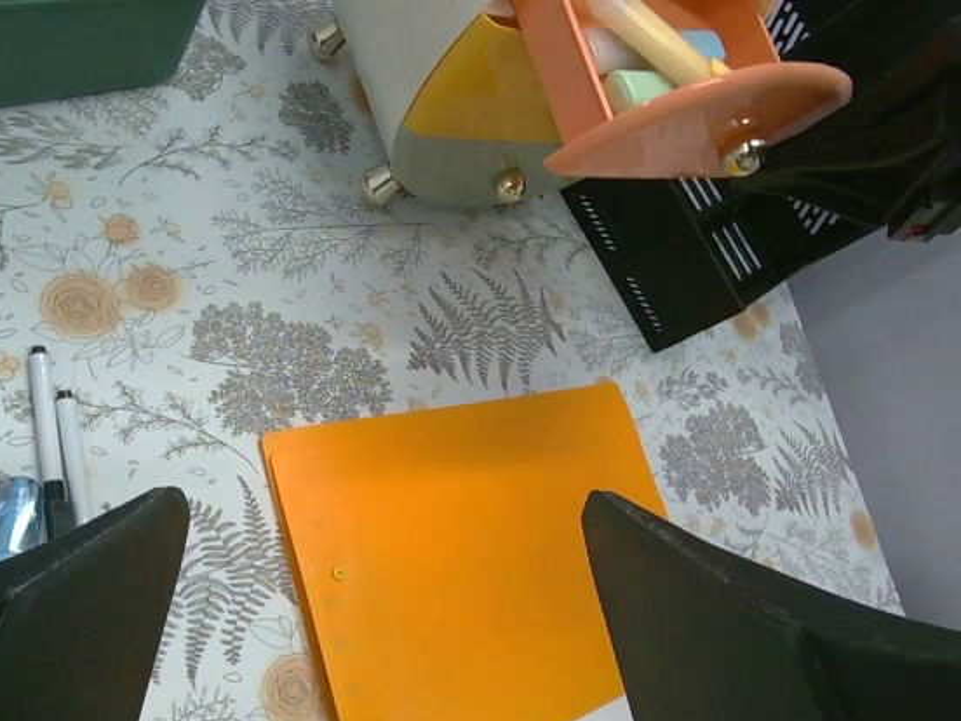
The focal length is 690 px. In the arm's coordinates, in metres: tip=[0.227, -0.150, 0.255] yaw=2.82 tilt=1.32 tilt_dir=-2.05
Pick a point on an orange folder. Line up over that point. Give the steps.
Orange folder: at (432, 523)
Spot straight below the gripper: (151, 617)
Offset right in the image ≈ 0.160 m
Offset up in the image ≈ 0.067 m
Image right, in the arm's axes = (cos(yaw), sin(yaw)) = (cos(2.82), sin(2.82)) = (-0.949, 0.316)
Image up, in the arm's axes = (-sin(yaw), cos(yaw)) = (-0.316, -0.949)
Move = offset right × image right + offset up × image up = 0.160 × (-0.949, 0.316) + 0.067 × (-0.316, -0.949) = (-0.173, -0.013) m
Target = tip + move = (0.227, -0.150) + (-0.173, -0.013) = (0.054, -0.163) m
Length of the move = √((-0.173)² + (-0.013)²) = 0.173 m
Lined up before moving (within 0.02 m)? 0.173 ≥ 0.02, so no
